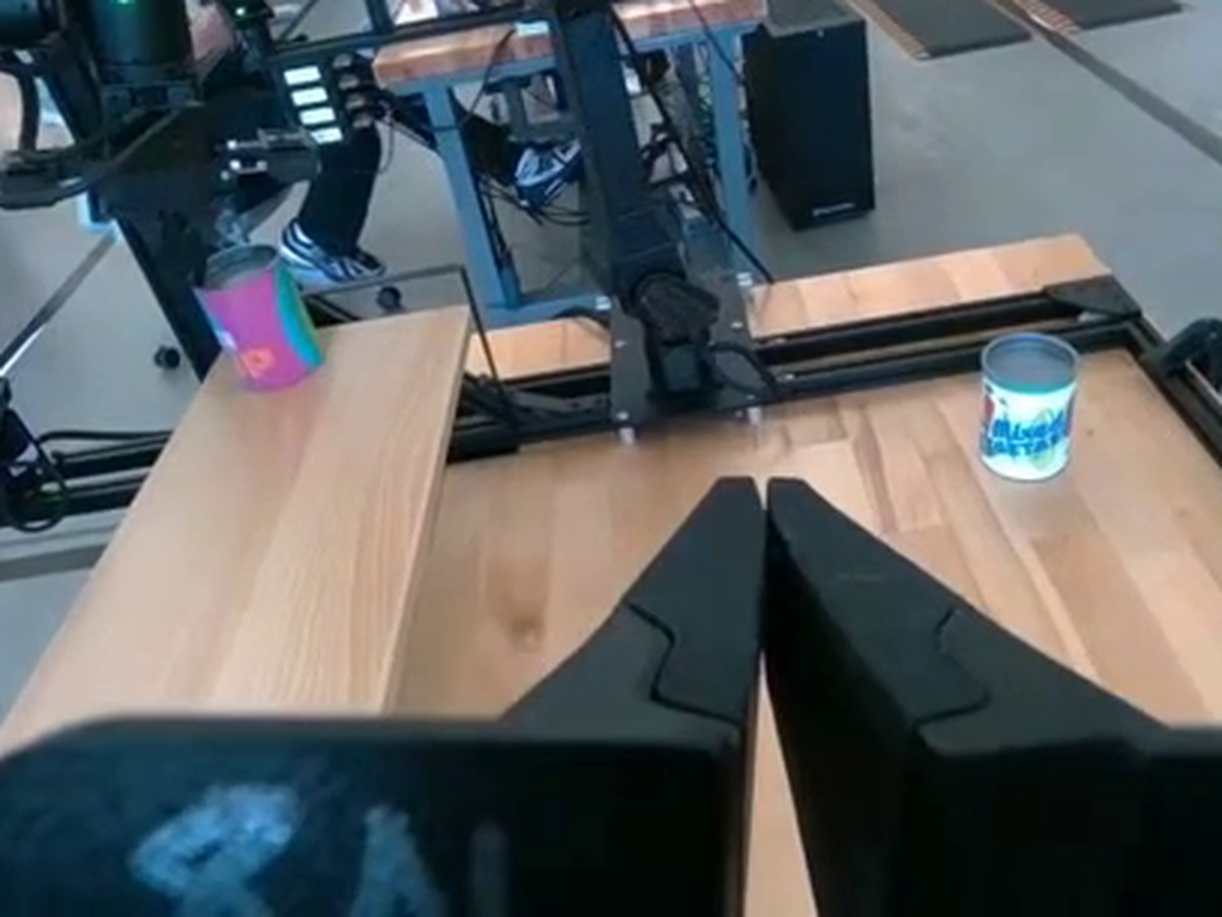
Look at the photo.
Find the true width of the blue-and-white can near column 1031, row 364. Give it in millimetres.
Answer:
59 mm.
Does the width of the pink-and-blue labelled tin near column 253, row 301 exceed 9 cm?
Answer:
No.
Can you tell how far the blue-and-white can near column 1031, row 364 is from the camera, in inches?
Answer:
27 in.
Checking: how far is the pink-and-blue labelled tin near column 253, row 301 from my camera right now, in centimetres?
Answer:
65 cm.
